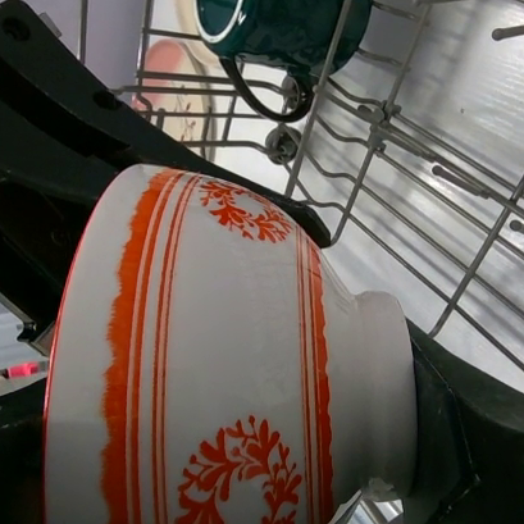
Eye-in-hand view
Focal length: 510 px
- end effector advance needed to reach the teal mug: 8.3 inches
